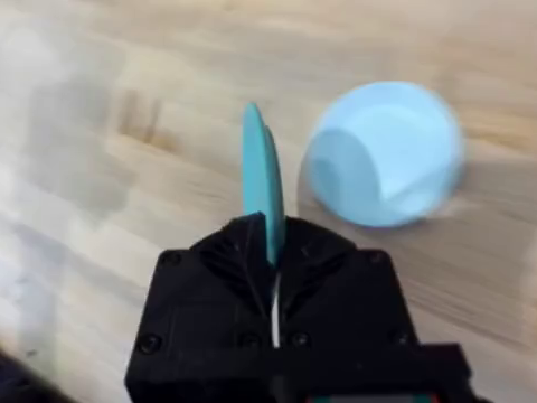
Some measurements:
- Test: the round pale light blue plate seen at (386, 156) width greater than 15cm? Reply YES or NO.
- NO
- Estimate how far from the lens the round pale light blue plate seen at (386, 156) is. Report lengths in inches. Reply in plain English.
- From the viewpoint of this photo, the round pale light blue plate seen at (386, 156) is 12.8in away.
